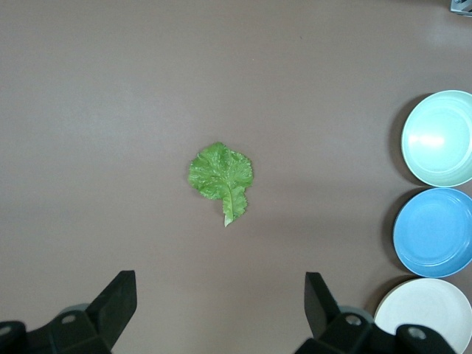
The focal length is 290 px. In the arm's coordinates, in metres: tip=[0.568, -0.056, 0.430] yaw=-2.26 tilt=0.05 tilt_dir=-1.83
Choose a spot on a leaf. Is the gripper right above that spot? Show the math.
Leaf: pixel (220, 173)
Spot straight below the gripper: (223, 197)
Error right in the image ≈ -0.007 m
Error up in the image ≈ 0.049 m
Image right, in the arm's axes = (cos(yaw), sin(yaw)) = (cos(-2.26), sin(-2.26)) = (-0.636, -0.772)
Image up, in the arm's axes = (-sin(yaw), cos(yaw)) = (0.772, -0.636)
Move = error right × image right + error up × image up = -0.007 × (-0.636, -0.772) + 0.049 × (0.772, -0.636) = (0.042, -0.026) m
New position = tip + move = (0.568, -0.056) + (0.042, -0.026) = (0.610, -0.082) m
Distance to move = √(0.042² + (-0.026)²) = 0.049 m
Lined up (within 0.02 m)? 0.049 ≥ 0.02, so no
